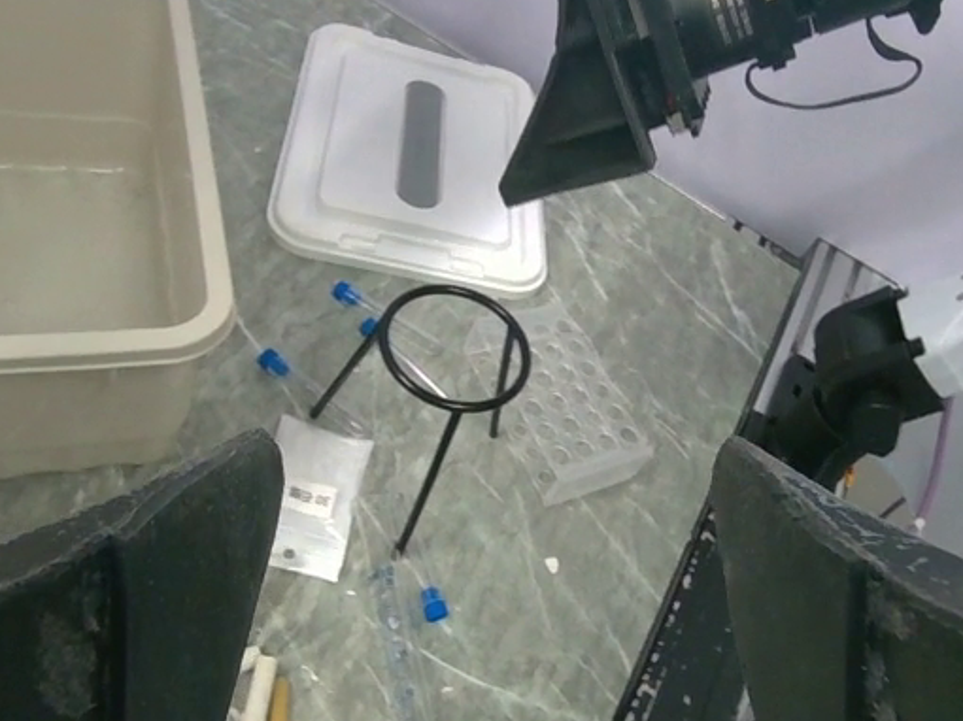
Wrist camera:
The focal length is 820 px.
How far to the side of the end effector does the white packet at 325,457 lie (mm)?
119 millimeters to the left.

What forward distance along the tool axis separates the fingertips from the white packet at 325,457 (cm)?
About 18.5 centimeters.

